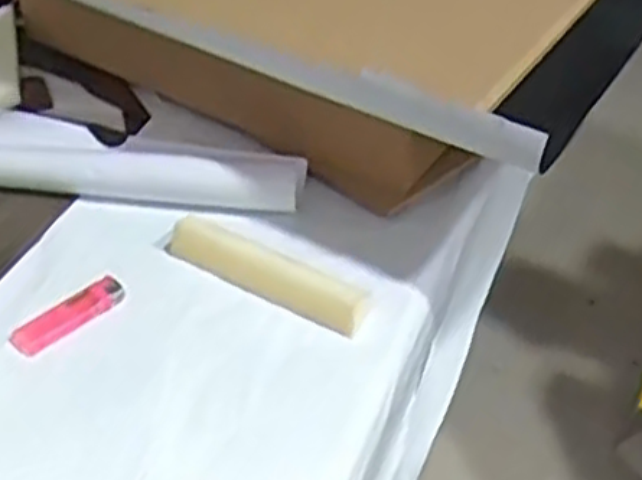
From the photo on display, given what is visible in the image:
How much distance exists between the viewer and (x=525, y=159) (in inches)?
23.17

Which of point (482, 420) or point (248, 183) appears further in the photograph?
point (482, 420)

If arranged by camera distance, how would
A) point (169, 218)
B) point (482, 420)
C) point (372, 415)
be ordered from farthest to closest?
point (482, 420)
point (169, 218)
point (372, 415)

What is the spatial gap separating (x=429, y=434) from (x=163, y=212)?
250 millimetres

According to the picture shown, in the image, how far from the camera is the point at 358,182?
0.743m

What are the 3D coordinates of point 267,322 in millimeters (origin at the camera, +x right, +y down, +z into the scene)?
(-36, 55, 645)

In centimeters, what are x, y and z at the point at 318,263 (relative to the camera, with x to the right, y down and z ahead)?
(-0.2, 1.6, 67.3)

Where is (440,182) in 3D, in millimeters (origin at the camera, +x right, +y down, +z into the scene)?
(90, -44, 724)

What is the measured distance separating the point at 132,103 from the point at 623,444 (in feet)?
3.225

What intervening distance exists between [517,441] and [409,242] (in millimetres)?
816

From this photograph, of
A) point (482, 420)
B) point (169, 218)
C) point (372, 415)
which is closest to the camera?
point (372, 415)

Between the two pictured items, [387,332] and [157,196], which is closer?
[387,332]

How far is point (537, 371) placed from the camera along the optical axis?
1585 mm

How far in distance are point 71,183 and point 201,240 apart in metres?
0.127

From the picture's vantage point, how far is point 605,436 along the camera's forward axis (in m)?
1.476

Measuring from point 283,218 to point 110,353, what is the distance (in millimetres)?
169

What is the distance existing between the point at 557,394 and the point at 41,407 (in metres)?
1.107

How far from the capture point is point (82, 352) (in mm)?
619

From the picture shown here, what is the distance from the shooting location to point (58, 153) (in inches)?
28.56

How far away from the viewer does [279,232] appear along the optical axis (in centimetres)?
69.6

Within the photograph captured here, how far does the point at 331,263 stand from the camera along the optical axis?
679 millimetres

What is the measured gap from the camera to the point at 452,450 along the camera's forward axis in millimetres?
1424
